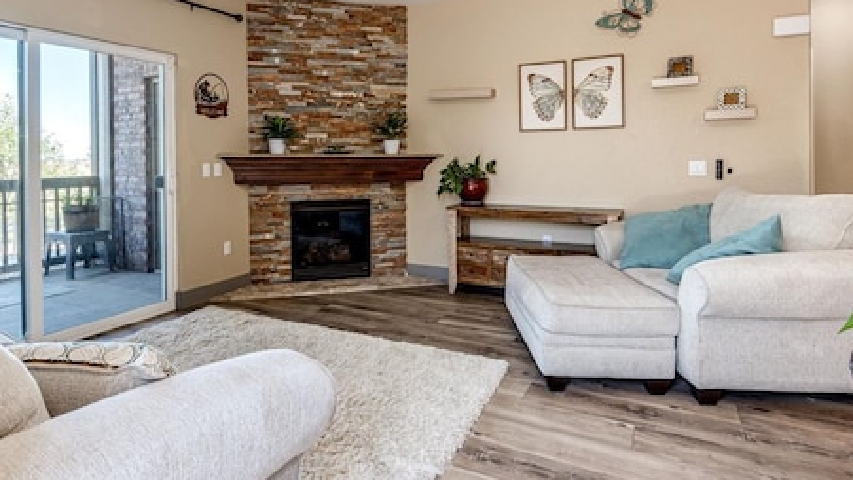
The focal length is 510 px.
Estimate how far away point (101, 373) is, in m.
1.03
